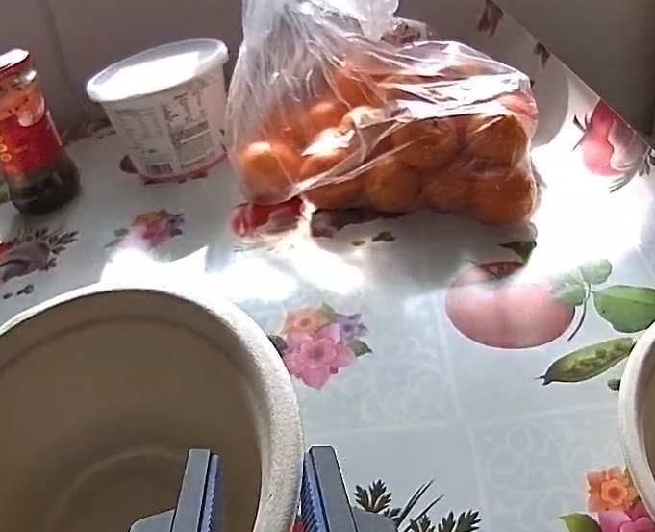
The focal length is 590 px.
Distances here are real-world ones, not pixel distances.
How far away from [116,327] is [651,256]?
0.28 meters

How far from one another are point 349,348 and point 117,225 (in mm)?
226

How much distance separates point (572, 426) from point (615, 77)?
50.2 centimetres

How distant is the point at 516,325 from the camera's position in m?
0.29

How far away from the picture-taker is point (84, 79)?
23.86 inches

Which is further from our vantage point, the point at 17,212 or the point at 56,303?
the point at 17,212

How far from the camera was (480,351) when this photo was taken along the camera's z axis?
278 millimetres

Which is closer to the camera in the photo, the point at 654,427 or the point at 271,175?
the point at 654,427

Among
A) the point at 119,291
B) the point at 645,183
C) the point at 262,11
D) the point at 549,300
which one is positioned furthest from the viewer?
the point at 262,11

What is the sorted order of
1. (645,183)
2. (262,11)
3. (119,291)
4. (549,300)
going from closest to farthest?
(119,291) < (549,300) < (645,183) < (262,11)

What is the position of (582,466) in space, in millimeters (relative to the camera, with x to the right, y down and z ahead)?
(108, 80, 220)

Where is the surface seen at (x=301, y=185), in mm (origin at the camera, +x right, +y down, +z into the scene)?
(-16, -52, 378)

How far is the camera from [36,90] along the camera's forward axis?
0.43 metres

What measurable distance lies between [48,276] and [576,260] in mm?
345

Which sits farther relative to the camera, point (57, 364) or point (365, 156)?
point (365, 156)

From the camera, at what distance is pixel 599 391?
0.811 ft

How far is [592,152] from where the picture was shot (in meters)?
0.38

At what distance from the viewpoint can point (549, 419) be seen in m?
0.24

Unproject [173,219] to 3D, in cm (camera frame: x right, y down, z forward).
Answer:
(-11.1, -3.4, 41.9)

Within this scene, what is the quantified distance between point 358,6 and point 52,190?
32.6 cm

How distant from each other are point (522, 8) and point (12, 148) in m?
0.51

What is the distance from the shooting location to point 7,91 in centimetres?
40.4

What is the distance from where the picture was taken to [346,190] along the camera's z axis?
0.37m
